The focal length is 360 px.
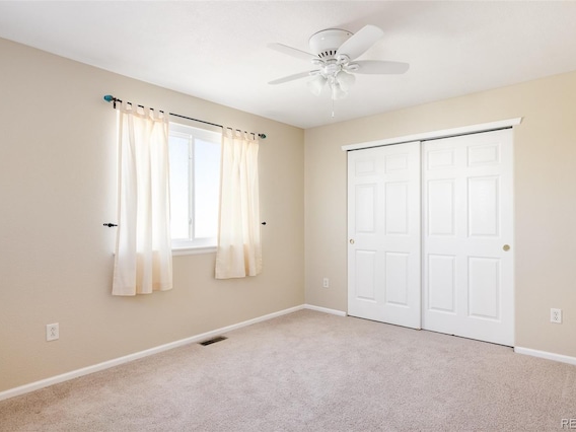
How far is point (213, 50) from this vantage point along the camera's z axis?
2.66 meters

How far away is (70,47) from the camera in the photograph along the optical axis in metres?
2.64

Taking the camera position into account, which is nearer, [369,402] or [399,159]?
[369,402]

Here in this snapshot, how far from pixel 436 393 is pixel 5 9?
144 inches

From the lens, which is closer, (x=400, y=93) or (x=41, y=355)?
(x=41, y=355)

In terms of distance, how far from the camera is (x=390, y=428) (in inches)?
80.5

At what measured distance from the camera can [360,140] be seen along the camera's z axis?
434 centimetres

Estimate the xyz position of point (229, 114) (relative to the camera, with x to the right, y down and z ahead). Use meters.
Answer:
(-0.64, -1.13, 4.00)

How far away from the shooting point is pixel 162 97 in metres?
3.40

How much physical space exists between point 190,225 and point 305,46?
208 cm

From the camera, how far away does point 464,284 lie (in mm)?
3576

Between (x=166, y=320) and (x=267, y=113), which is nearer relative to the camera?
(x=166, y=320)

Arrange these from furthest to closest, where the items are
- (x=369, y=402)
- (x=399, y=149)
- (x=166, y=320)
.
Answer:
1. (x=399, y=149)
2. (x=166, y=320)
3. (x=369, y=402)

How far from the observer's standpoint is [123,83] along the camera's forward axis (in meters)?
3.13

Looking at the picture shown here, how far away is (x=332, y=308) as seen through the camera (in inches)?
182

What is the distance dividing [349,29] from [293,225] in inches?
110

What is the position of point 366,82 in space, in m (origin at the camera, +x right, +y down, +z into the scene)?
(0.72, -1.21, 3.21)

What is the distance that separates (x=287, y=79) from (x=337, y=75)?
13.9 inches

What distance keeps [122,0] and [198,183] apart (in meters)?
1.91

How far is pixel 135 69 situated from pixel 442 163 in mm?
3071

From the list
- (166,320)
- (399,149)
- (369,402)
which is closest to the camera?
(369,402)

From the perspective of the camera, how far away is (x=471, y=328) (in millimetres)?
3520

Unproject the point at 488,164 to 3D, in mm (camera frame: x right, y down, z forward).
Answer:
(1960, -501, 3416)
